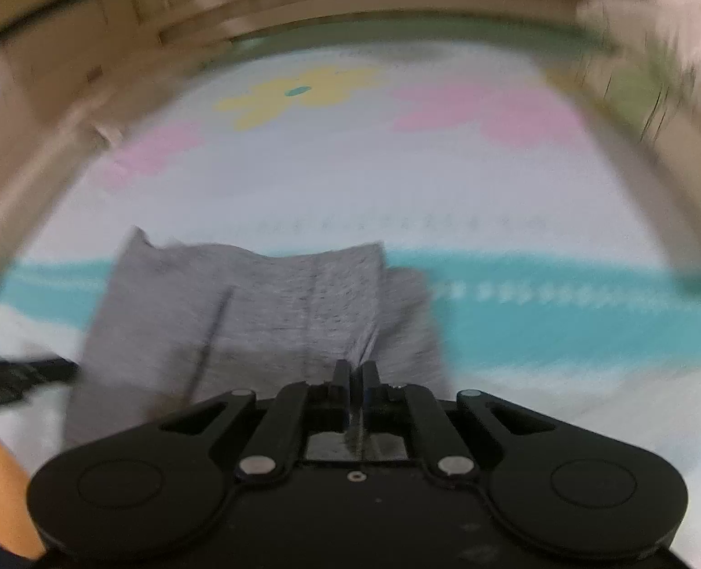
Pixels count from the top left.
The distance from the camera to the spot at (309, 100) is 63.3 centimetres.
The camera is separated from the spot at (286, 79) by 74.2 centimetres.
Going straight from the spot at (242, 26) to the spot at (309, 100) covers 76.4 centimetres.
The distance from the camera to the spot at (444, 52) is 75.7 centimetres.
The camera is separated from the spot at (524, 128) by 48.4 centimetres.
